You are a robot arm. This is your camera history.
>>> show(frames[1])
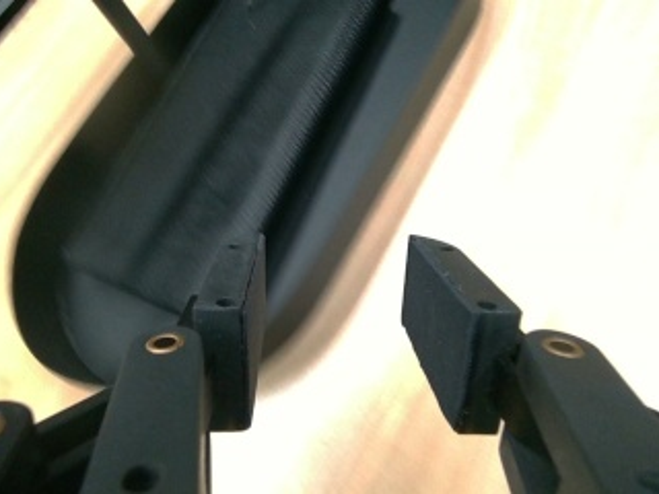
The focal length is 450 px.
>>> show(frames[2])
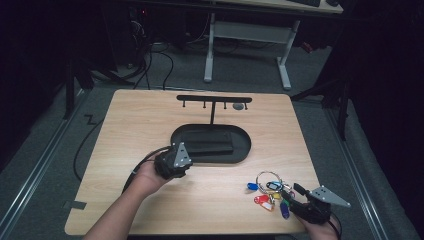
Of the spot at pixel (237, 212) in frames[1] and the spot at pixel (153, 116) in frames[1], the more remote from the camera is the spot at pixel (153, 116) in frames[1].
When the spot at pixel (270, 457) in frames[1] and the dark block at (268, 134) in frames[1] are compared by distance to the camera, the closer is the spot at pixel (270, 457) in frames[1].
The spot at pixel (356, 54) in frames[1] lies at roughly 22.3 cm from the camera.
